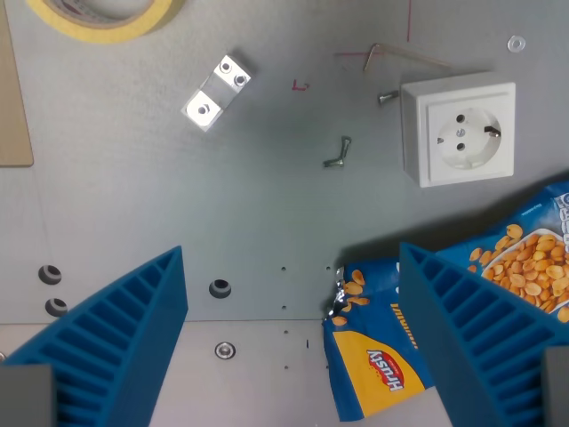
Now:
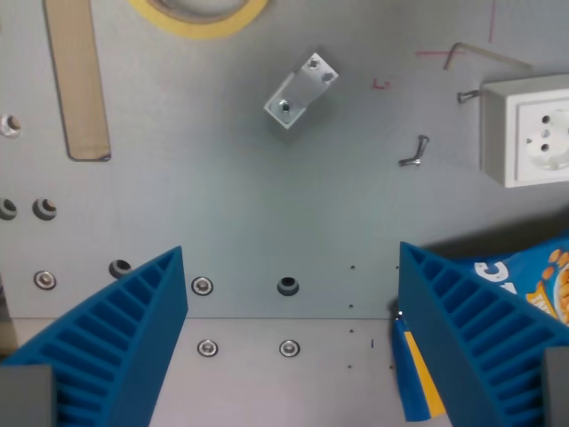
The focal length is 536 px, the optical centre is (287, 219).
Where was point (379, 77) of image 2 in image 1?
[297, 79]
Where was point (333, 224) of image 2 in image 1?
[262, 226]
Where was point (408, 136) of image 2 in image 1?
[331, 138]
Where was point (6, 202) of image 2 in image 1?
out of view
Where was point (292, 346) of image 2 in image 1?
[227, 348]
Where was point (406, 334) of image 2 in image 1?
[336, 334]
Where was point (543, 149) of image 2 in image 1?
[459, 148]
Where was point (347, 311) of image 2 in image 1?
[280, 313]
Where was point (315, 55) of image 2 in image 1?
[226, 58]
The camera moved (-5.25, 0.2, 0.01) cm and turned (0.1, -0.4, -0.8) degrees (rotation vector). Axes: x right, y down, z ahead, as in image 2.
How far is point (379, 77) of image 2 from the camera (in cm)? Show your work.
Same point in image 1: (297, 79)
Lens distortion: small
Without the rotation = (297, 79) rotated by (-0.1, 0.4, 0.8) degrees = (303, 80)
Parallax in x = 303 − 379 = -76 px
Pixels from centre = 303 − 287 = 16 px
Depth = (focal length × move right − pixels from centre × move ahead) ÷ parallax = (536 × (-5.25) − 16 × 0.01) ÷ (-76) = (-2814 − 0.16) ÷ (-76) = -2814.16 ÷ (-76) = 37.0 cm
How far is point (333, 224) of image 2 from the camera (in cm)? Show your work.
Same point in image 1: (262, 226)
Lens distortion: small
Without the rotation = (262, 226) rotated by (-0.1, 0.4, 0.8) degrees = (266, 227)
Parallax in x = 266 − 333 = -67 px
Pixels from centre = 266 − 287 = -21 px
Depth = (focal length × move right − pixels from centre × move ahead) ÷ parallax = (536 × (-5.25) − (-21) × 0.01) ÷ (-67) = (-2814 − (-0.21)) ÷ (-67) = -2813.79 ÷ (-67) = 42.0 cm
